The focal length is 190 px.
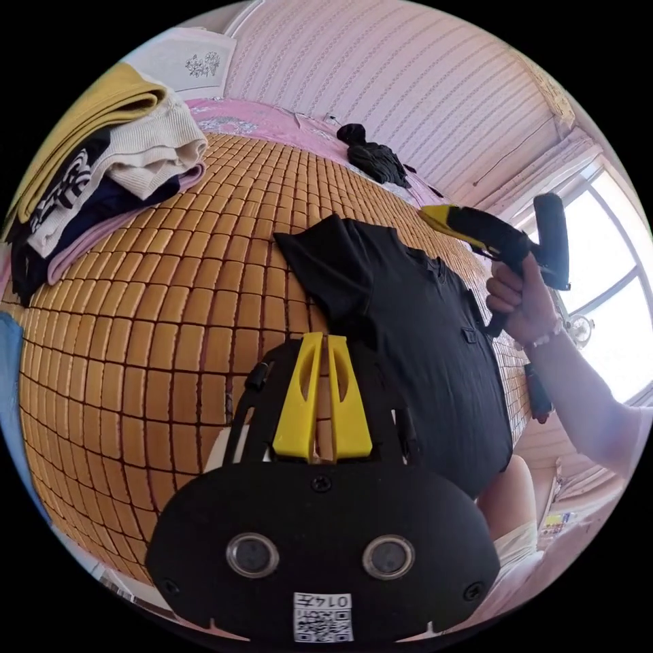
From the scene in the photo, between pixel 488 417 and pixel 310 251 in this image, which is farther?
pixel 488 417

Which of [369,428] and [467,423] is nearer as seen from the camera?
[369,428]

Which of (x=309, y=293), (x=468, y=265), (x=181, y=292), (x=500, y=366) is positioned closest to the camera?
(x=181, y=292)

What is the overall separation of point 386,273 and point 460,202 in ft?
6.946

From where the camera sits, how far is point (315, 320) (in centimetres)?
19.4

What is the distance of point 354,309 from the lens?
0.213m

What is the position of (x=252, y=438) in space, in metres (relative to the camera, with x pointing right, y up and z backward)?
(-0.028, -0.038, -0.062)

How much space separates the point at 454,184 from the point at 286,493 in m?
2.246

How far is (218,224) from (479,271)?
38.80 inches

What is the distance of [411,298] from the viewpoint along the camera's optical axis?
29.1 centimetres

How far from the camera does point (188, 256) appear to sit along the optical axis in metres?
0.155

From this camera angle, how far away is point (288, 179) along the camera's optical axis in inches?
11.04

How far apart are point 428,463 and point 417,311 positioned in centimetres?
22.1

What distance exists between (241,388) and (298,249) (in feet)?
0.537

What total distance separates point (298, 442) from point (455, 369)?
316mm

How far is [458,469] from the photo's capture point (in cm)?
21.0

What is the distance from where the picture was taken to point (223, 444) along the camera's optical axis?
0.061m

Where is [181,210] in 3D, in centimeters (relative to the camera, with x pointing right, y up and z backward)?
(-18.4, 15.4, -16.6)

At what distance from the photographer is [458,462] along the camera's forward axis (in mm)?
214

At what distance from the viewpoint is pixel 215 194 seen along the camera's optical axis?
0.198 metres

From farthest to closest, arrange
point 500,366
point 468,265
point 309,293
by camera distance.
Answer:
point 468,265
point 500,366
point 309,293

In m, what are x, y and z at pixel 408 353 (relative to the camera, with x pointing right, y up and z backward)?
(0.104, -0.025, -0.239)

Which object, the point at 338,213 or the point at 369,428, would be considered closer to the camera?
the point at 369,428
